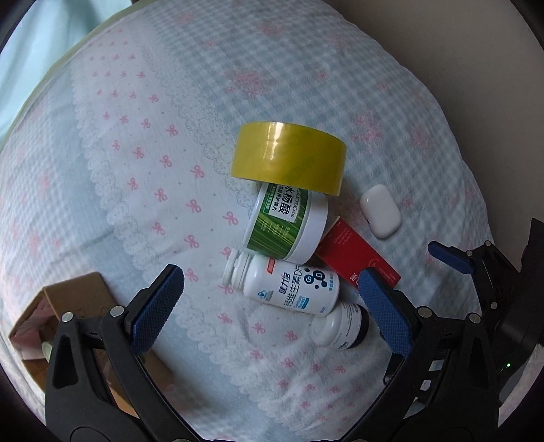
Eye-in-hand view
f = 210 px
In camera coordinates, the surface at [190, 42] has a depth of 22.1 cm.
In camera coordinates, the surface at [425, 185] has a depth of 23.6 cm.
In camera coordinates, the surface at [209, 73] has a depth of 22.0 cm.
